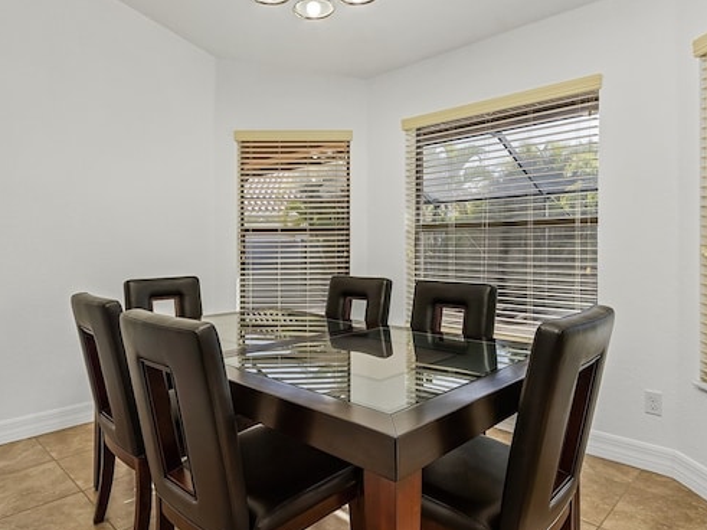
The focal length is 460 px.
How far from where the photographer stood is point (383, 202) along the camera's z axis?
3.82 meters

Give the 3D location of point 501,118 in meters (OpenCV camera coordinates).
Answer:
(1.03, -1.02, 3.15)

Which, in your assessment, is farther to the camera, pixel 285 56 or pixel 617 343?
pixel 285 56

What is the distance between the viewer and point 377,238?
12.7 feet

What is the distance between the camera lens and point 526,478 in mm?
1125

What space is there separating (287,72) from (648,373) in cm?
340

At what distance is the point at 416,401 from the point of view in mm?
1273

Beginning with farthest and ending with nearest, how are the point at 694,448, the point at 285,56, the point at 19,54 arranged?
the point at 285,56
the point at 19,54
the point at 694,448

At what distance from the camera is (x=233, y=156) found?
3884mm

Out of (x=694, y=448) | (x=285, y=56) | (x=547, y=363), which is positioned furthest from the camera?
(x=285, y=56)

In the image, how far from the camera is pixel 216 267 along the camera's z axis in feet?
12.7

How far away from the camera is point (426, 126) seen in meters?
3.56

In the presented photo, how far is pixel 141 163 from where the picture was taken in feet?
11.0

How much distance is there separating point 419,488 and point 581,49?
276 centimetres

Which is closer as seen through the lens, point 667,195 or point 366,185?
point 667,195

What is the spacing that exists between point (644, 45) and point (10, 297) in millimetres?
3925

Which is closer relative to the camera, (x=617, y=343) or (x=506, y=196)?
(x=617, y=343)

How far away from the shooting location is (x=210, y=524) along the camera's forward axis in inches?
47.2

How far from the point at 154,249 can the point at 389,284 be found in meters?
1.90

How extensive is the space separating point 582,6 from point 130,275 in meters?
3.48

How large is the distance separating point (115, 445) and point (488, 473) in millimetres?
1381

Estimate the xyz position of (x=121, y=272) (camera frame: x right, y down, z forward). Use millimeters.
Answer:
(-1653, 56, 3247)

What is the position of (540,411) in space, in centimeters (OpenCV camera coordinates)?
(45, 35, 111)
